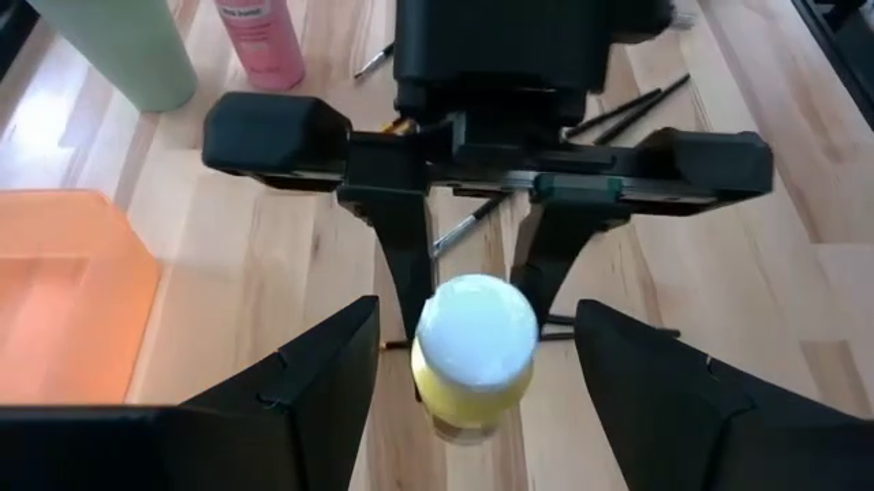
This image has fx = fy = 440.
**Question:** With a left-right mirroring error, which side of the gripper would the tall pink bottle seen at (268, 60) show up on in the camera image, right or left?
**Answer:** right

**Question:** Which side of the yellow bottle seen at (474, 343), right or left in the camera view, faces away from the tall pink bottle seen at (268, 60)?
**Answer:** right

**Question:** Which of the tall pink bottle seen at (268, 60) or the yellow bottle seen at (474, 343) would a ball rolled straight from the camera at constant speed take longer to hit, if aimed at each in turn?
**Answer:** the tall pink bottle

